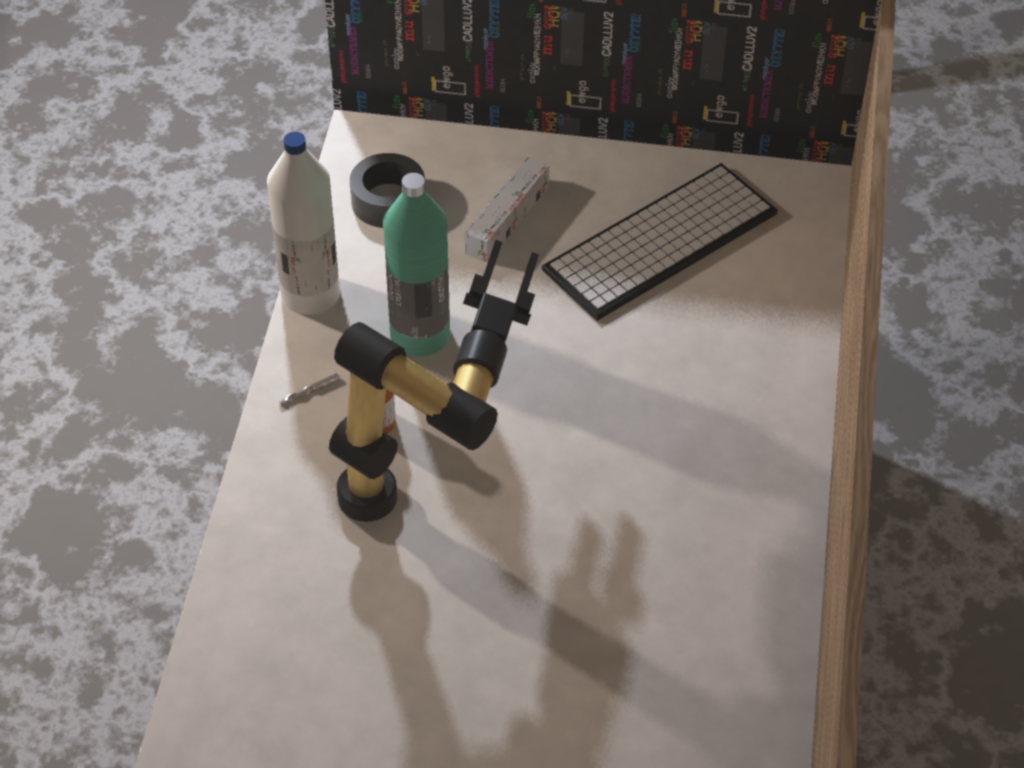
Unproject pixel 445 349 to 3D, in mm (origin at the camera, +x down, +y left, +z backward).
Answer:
(-50, 96, -2992)

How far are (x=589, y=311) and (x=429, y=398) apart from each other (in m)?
0.503

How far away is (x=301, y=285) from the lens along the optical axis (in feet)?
9.795

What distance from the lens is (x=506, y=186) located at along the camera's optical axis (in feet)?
10.305

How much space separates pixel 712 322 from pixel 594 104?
0.458 meters

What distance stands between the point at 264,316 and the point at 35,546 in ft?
2.139

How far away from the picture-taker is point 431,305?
290.6cm

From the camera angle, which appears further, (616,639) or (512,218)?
(512,218)

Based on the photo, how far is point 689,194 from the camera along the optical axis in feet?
10.413

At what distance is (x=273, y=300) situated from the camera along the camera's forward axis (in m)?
4.014

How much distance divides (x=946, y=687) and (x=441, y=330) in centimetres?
113.1

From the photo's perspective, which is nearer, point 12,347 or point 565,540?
point 565,540

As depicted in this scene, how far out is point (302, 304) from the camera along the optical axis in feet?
9.900

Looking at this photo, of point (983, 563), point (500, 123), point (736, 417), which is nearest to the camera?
point (736, 417)

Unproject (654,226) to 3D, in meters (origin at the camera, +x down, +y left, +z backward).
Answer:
(-0.238, -0.216, -3.130)

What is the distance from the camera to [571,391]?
2.943m

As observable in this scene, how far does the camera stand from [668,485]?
283.7 cm

